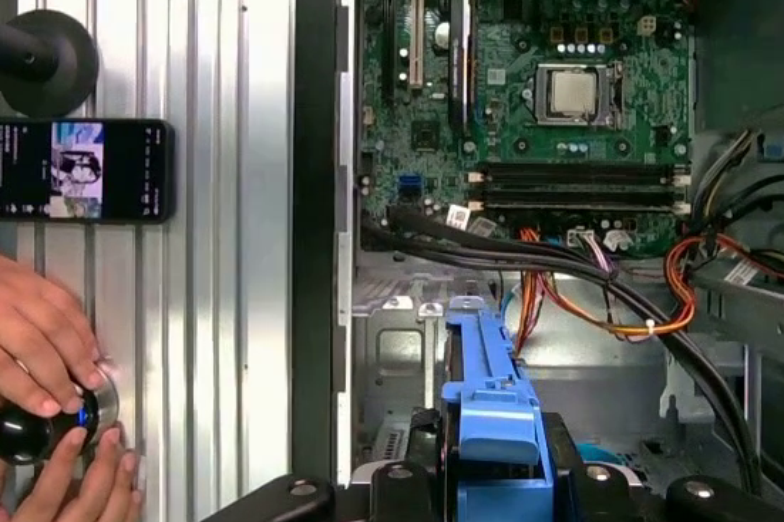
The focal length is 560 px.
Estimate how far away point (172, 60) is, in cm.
43.4
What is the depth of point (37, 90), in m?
0.425
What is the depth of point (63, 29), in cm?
42.8
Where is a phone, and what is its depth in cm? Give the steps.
Location: (93, 169)
Opposite edges: (87, 120), (87, 222)
Size in the image = 222 - 120 = 102 px
True size ~ 7.8 cm
Distance from the camera = focal length * true size / size in the image = 560 * 7.8 / 102 = 42.8 cm
